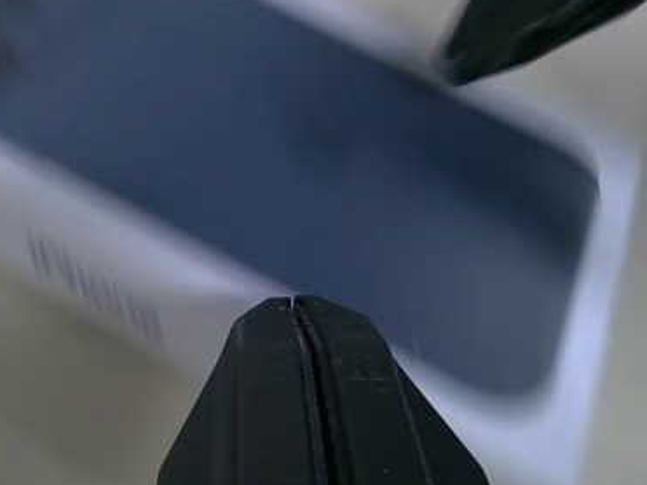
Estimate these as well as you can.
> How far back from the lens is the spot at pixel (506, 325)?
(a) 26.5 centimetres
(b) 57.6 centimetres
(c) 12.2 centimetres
(c) 12.2 centimetres
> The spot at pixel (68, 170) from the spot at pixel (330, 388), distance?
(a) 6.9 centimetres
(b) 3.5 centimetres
(a) 6.9 centimetres
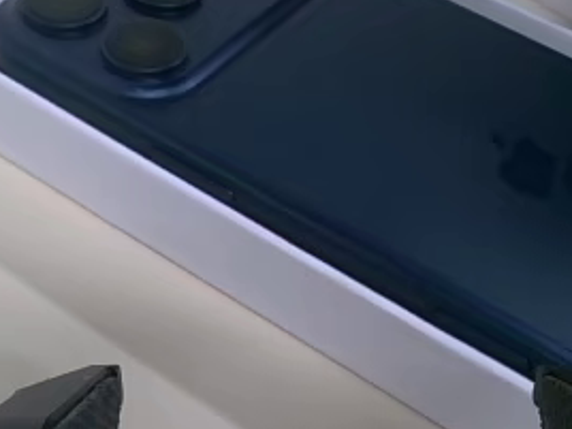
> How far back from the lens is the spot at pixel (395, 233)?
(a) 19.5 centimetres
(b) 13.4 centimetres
(b) 13.4 centimetres
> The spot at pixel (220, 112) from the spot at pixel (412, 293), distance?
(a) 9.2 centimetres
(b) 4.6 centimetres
(b) 4.6 centimetres
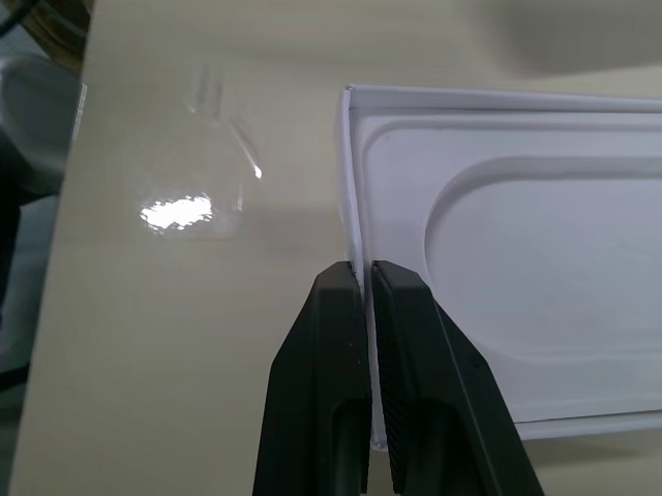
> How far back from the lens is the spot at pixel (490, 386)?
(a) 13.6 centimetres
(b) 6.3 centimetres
(b) 6.3 centimetres
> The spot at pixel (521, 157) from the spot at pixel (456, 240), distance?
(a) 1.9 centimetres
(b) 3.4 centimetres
(b) 3.4 centimetres
